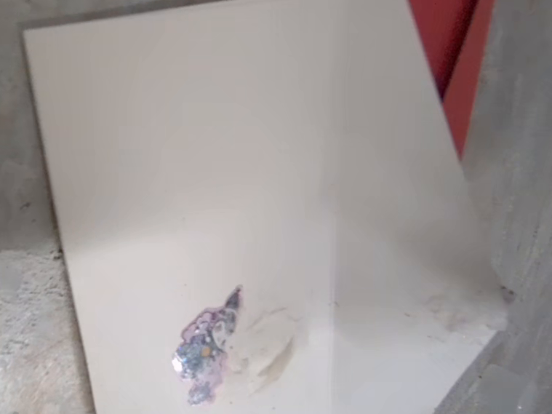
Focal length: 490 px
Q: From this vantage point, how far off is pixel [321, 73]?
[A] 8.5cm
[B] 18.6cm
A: B
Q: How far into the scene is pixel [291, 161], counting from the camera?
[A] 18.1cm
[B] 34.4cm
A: A
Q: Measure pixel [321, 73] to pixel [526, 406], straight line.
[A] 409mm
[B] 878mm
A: A
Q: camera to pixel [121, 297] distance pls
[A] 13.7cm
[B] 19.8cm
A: A
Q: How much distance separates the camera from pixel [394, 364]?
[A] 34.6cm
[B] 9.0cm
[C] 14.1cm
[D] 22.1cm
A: D
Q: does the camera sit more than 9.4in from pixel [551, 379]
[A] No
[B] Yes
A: B
